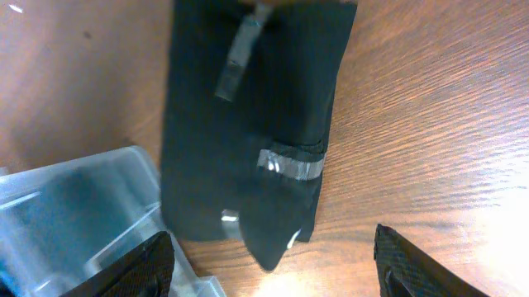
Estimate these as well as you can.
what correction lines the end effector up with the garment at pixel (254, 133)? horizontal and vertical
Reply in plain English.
0.6 centimeters to the left and 0.8 centimeters up.
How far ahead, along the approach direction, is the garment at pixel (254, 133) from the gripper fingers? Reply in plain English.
It's 8.9 centimeters.
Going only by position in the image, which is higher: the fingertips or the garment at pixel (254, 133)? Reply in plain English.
The garment at pixel (254, 133) is higher in the image.
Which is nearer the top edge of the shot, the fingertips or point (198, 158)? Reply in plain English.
Point (198, 158) is nearer the top of the shot than the fingertips.
